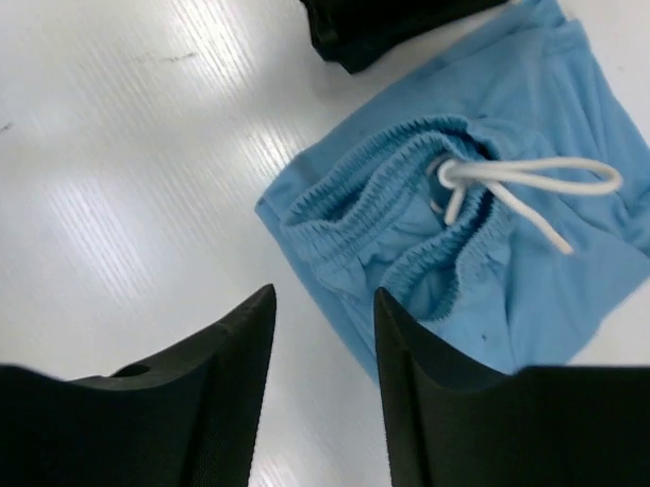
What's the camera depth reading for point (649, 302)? It's about 34.3 cm away.
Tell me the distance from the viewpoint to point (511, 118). Roughly 30.9 cm from the viewpoint.
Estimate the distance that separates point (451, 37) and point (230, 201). Looks like 20.3 cm.
